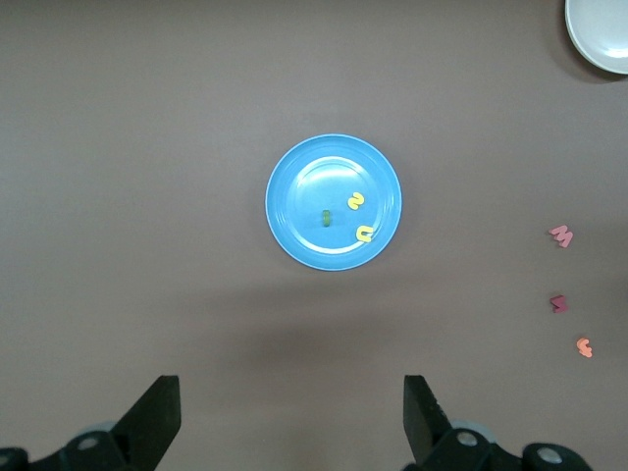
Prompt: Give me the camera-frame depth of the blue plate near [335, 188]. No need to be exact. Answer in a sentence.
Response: Relative to the camera, the blue plate near [335, 188] sits at a depth of 57 centimeters.

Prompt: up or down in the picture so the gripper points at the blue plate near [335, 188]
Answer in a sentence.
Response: To aim directly at the blue plate near [335, 188], the end effector must shift, in its own camera frame, up.

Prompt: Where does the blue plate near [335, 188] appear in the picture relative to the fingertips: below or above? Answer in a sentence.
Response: In the picture, the blue plate near [335, 188] is above the fingertips.

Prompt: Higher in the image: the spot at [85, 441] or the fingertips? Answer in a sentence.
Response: In the image, the fingertips appear higher than the spot at [85, 441].

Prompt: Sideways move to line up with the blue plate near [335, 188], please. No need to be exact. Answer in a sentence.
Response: The lateral offset of the blue plate near [335, 188] from the gripper fingertips is 4 centimeters to the right.

